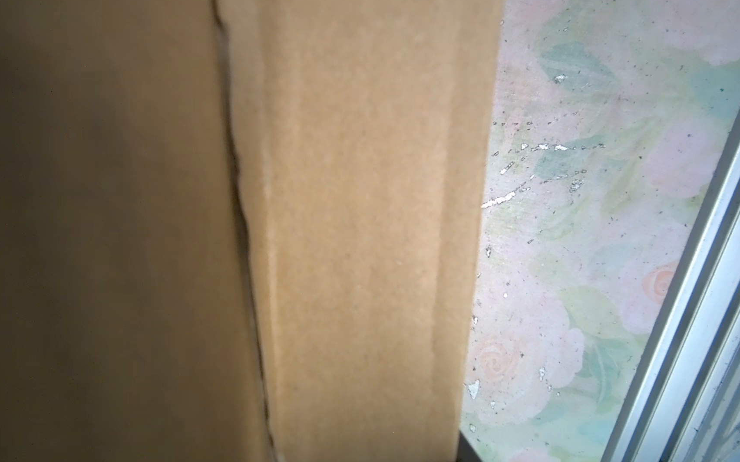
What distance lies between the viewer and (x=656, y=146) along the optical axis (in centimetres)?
21.2

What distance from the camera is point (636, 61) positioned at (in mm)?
206

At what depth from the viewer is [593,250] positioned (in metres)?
0.221

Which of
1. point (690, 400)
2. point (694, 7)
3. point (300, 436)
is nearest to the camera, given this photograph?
point (300, 436)

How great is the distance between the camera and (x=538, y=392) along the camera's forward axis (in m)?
0.236

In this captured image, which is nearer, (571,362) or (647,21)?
(647,21)

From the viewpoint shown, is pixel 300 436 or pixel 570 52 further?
pixel 570 52

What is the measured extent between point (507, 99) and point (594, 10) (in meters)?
0.068

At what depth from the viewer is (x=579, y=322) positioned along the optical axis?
0.748 feet

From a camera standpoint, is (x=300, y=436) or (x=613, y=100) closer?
(x=300, y=436)

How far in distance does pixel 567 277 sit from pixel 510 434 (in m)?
0.134

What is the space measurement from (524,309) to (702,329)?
136 mm

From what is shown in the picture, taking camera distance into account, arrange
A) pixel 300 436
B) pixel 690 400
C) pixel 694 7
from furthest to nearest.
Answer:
pixel 690 400
pixel 694 7
pixel 300 436

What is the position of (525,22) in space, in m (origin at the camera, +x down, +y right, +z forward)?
(-0.124, 0.100, 0.204)

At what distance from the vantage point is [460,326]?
0.201 feet

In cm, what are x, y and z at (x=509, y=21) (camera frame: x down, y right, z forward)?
(-12.5, 9.0, 20.3)

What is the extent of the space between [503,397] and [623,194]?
0.170 metres

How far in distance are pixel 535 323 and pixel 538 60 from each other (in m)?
0.175

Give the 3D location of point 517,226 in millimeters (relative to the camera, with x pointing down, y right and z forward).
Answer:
(-1, 108, 219)

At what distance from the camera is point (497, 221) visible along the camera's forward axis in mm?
219

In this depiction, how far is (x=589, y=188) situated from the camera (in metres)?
0.216

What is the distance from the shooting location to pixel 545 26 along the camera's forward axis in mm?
204
